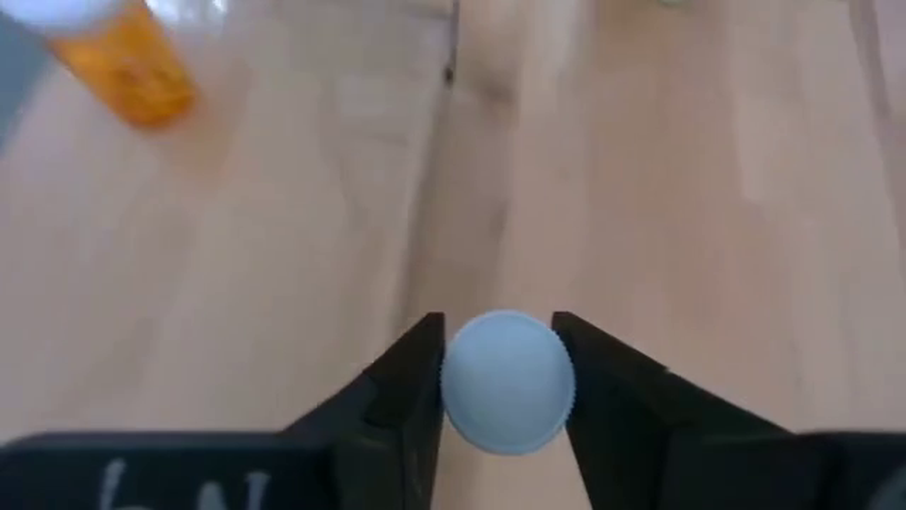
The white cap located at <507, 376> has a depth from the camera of 3.4 inches.
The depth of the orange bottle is 6.9 inches.
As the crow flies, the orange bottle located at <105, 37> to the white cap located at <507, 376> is 7.9 inches.
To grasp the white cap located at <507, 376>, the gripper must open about 1.0 inches.
